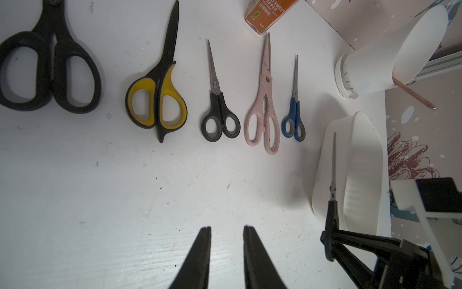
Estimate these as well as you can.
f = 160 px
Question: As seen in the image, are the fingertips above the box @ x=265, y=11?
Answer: No.

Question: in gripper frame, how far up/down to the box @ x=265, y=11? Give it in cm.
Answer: Move the gripper 14.3 cm up.

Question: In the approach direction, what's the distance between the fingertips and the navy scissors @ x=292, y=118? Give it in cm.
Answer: About 23.8 cm along the axis.

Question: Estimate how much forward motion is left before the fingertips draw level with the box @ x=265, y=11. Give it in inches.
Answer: I'd say 9.9 in.

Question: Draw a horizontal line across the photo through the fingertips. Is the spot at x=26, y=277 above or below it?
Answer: The spot at x=26, y=277 appears below the fingertips in the photo.

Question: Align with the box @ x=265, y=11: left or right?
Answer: I'd say right.

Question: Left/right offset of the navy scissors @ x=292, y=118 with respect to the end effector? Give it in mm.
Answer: 126 mm to the right, more or less.

